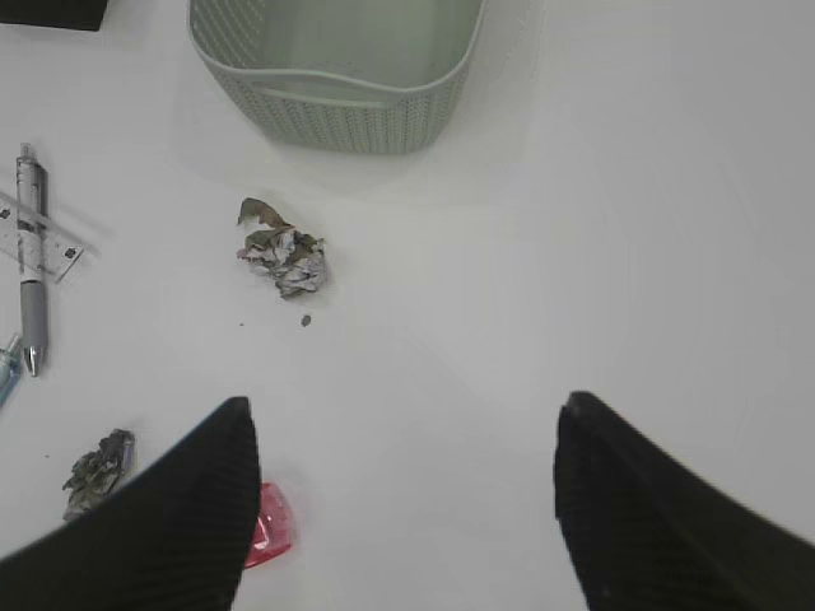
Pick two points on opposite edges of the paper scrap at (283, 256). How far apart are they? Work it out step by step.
Actual size ≈ 5.2 cm
Edge pixels: (247, 233), (323, 282)
Size in the image = √((323 - 247)² + (282 - 233)²) = 90 px
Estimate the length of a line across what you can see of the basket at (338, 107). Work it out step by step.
Actual size ≈ 12.9 cm
Edge pixels: (214, 77), (465, 77)
Size in the image = 465 - 214 = 251 px
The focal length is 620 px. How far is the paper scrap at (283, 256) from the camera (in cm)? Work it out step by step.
Distance from the camera = focal length × actual size / size in the image = 620 × 5.2 / 90 = 35.8 cm
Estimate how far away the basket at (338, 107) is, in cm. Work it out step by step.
Distance from the camera = focal length × actual size / size in the image = 620 × 12.9 / 251 = 31.9 cm
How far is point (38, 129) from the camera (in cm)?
40.6
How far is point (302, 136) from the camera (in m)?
0.376
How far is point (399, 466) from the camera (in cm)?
34.2
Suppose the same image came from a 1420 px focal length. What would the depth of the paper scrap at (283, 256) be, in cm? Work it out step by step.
Distance from the camera = focal length × actual size / size in the image = 1420 × 5.2 / 90 = 82.0 cm
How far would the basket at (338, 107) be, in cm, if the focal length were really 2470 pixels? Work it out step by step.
Distance from the camera = focal length × actual size / size in the image = 2470 × 12.9 / 251 = 126.9 cm
